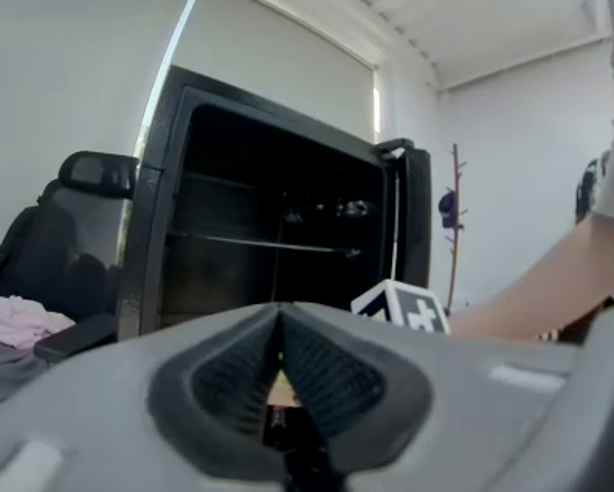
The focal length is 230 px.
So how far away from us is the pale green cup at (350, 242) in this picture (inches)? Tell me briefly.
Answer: I can't spot any pale green cup.
how far apart pixel (399, 6) and pixel (157, 42)
Report lengths in inches. Tell me briefly.
Answer: Approximately 79.2 inches.
Is it the case that the fridge at (248, 214) is closer to the camera than pixel (163, 16)? Return a boolean.
Answer: True
Compute the depth of pixel (358, 114) in camera coordinates. Report lengths in inches. Tell me briefly.
Answer: About 69.1 inches from the camera.
